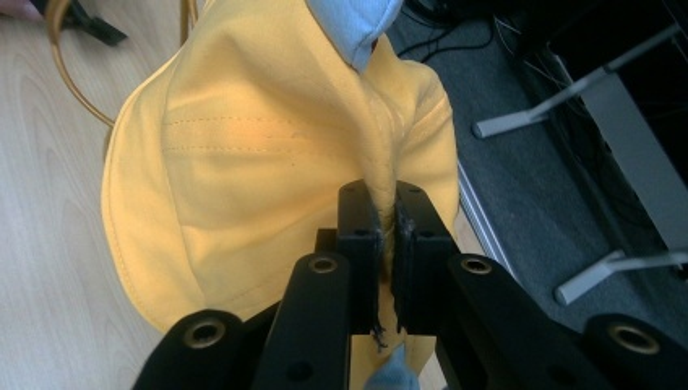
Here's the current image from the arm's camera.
proximity winner the point at column 576, row 124 vs the yellow cloth at column 244, row 153 = The yellow cloth at column 244, row 153.
camera depth of the point at column 77, row 88 = 15 inches.
the point at column 584, row 234 depth estimate = 63 inches.
the point at column 411, row 17 depth value = 64 inches.
camera-to-point at column 46, row 317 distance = 13 inches.
estimated 3D distance, the point at column 77, row 88 to the yellow cloth at column 244, row 153 = 15 inches.
